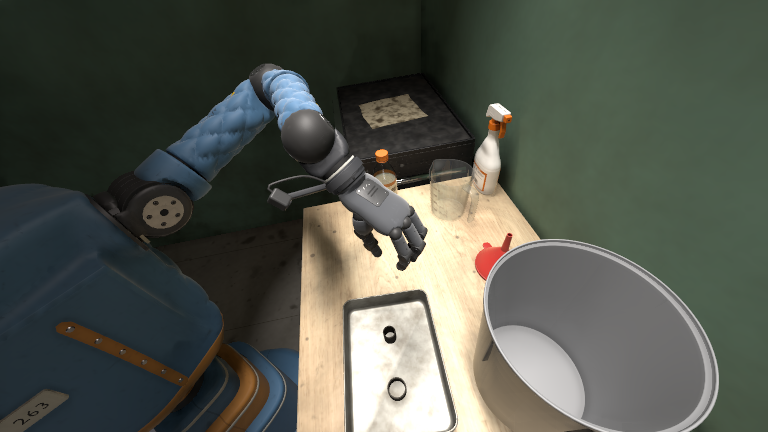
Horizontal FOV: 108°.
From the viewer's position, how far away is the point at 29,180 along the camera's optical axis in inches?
62.77

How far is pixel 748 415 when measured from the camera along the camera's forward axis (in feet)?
1.23

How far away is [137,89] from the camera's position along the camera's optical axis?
4.517 feet

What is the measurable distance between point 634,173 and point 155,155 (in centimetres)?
81.9

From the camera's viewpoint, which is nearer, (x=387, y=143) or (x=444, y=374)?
(x=444, y=374)

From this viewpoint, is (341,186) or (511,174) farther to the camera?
(511,174)

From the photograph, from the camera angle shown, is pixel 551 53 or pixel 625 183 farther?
pixel 551 53

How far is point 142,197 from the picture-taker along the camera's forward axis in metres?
0.46

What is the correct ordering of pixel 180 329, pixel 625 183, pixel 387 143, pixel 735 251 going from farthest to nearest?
1. pixel 387 143
2. pixel 180 329
3. pixel 625 183
4. pixel 735 251

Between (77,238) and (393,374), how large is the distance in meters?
0.57

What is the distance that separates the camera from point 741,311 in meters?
0.36

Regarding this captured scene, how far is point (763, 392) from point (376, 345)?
1.828ft

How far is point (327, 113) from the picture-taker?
5.352 feet

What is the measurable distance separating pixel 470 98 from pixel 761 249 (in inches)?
33.04

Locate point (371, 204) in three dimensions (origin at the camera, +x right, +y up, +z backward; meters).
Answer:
(-0.017, 0.016, -0.386)

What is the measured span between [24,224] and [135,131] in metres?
1.50

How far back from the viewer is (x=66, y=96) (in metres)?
1.34

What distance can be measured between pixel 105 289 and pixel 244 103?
1.262 feet

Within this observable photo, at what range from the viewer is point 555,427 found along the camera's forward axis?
0.34 meters

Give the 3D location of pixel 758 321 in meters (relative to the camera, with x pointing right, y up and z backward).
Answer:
(0.464, -0.131, -0.346)

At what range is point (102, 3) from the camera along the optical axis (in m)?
1.14

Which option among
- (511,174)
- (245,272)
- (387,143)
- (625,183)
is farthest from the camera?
(245,272)

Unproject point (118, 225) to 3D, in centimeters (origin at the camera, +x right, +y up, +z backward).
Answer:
(-41.6, -1.5, -43.7)
